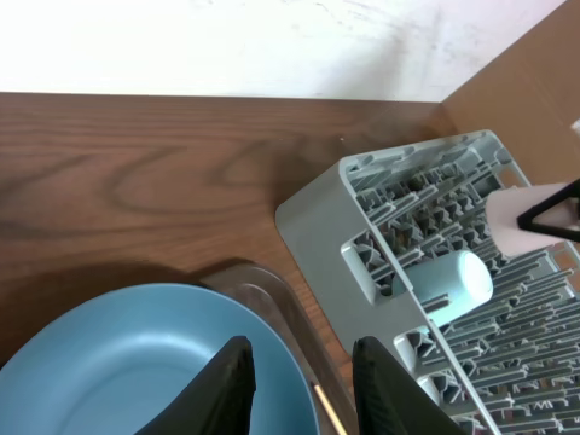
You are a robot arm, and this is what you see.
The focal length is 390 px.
Seen from the camera, of point (x=253, y=206) and point (x=163, y=220) the further one is point (x=253, y=206).
The distance between the lens and point (x=6, y=388) is 19.8cm.
The actual distance between point (x=163, y=220) and point (x=253, y=206) is close to 10.0cm.
The distance from the camera to point (x=247, y=203) is 41.2cm.
